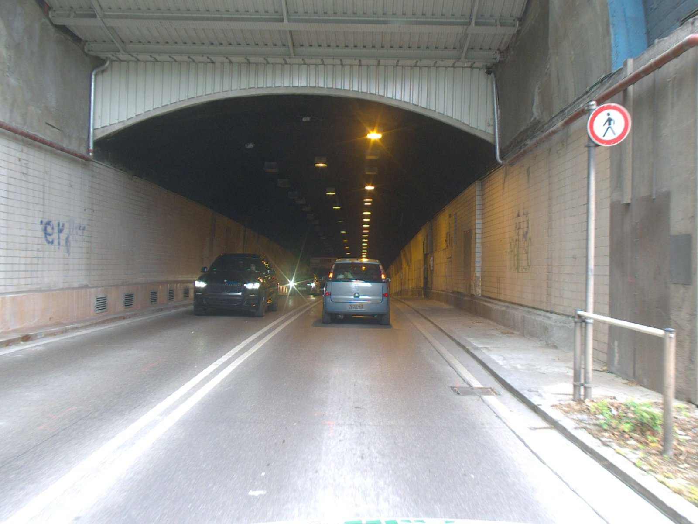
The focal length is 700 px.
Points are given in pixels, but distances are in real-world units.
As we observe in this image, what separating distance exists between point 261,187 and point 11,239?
63.1 ft

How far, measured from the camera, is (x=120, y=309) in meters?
17.8

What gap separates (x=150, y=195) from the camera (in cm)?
2179

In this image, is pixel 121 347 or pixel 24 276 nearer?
pixel 121 347

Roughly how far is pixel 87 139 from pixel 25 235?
369cm

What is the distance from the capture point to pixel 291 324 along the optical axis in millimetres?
17183

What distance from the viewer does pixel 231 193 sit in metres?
30.8

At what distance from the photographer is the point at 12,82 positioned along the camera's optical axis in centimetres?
1318

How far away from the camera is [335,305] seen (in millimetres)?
16534

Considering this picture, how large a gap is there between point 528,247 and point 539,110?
108 inches

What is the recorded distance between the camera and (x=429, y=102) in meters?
16.7

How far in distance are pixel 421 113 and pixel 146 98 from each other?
259 inches

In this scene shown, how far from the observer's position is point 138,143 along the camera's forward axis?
60.4ft

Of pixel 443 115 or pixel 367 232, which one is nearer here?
pixel 443 115

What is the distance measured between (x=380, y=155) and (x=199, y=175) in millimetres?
6827

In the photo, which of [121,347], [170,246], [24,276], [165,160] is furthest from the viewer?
[170,246]

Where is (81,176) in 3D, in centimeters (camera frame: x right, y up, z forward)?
(-621, 191, 1651)

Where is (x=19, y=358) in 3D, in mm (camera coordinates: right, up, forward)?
(-4802, -1334, 10383)

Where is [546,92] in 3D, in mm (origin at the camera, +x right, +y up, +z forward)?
(3705, 3028, 13123)

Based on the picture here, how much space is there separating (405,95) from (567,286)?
6.84 metres

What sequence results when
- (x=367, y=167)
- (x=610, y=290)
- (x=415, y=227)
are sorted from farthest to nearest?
(x=415, y=227)
(x=367, y=167)
(x=610, y=290)

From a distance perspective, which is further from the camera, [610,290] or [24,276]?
[24,276]

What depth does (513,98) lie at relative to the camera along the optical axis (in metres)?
15.9
